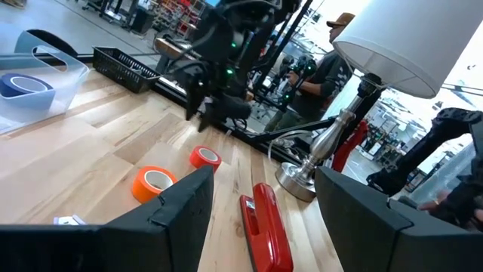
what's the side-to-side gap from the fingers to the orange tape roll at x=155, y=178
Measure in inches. left: 5.6
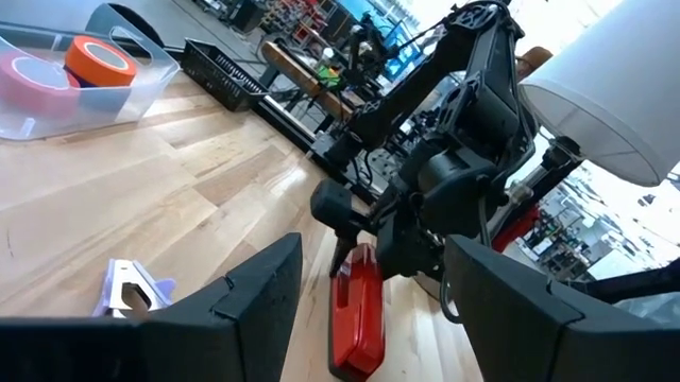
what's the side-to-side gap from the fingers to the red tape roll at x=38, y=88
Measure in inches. left: 9.7
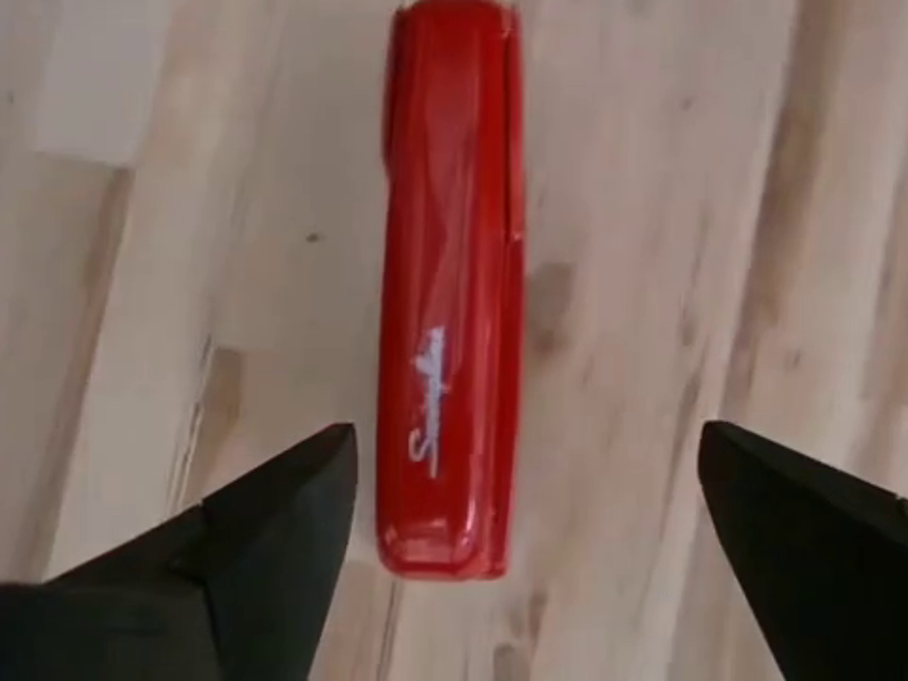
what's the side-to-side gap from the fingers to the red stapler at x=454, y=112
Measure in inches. left: 0.7
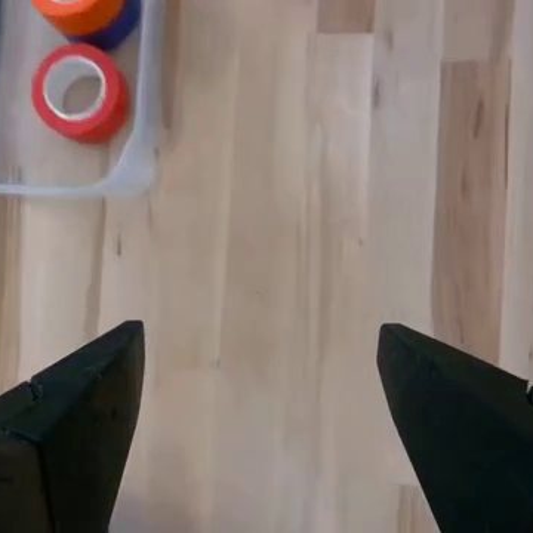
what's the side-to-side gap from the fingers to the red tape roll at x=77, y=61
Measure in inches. left: 4.3
